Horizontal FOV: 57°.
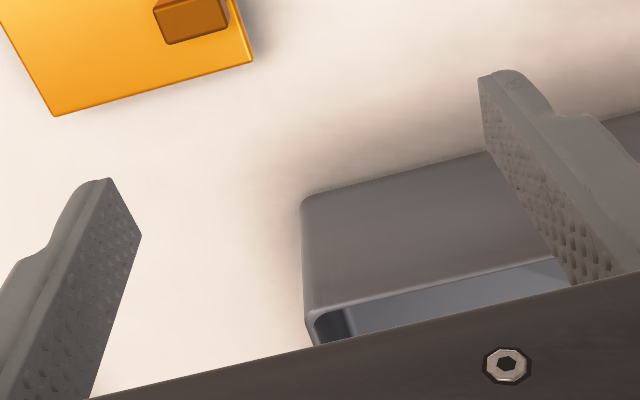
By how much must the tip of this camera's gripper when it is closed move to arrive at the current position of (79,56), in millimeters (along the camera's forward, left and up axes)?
(84, 91, 47)

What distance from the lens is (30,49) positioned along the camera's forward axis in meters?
0.234

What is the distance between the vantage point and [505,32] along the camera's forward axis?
0.852ft

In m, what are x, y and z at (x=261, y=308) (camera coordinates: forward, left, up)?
(0.339, 0.034, -0.062)

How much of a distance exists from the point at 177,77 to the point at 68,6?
0.156 ft

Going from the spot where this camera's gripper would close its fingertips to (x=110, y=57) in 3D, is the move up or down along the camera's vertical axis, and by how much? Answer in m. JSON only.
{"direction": "up", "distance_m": 0.047}

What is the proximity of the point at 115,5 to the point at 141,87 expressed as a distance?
3.4 cm

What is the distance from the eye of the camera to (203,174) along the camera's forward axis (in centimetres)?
29.0

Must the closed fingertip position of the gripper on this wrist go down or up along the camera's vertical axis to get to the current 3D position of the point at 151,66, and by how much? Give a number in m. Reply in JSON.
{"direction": "up", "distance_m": 0.044}

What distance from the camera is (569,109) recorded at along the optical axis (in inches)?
11.09

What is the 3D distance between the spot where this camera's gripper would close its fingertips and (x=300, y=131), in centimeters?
13.0

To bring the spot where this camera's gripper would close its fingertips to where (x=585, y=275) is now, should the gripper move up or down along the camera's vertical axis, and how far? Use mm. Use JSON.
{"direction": "down", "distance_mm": 23}

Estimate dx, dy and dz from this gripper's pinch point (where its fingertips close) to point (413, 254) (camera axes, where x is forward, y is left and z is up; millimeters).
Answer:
(86, -43, -32)

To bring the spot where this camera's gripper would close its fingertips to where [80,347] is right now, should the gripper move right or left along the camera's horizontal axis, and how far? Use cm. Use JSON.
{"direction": "left", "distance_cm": 4.2}

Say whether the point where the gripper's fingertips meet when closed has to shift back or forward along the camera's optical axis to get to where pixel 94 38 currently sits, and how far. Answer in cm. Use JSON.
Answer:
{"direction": "forward", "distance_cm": 8.1}

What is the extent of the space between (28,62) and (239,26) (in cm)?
8.6

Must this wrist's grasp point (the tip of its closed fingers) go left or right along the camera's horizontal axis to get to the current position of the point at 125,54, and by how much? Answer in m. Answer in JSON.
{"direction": "left", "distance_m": 0.073}

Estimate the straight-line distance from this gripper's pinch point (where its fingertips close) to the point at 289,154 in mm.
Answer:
135

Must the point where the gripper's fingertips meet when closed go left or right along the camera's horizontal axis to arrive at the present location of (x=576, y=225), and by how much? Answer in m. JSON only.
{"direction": "right", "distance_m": 0.046}

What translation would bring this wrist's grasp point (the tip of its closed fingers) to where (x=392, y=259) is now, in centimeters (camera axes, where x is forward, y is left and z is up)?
(8.7, -3.5, -3.4)
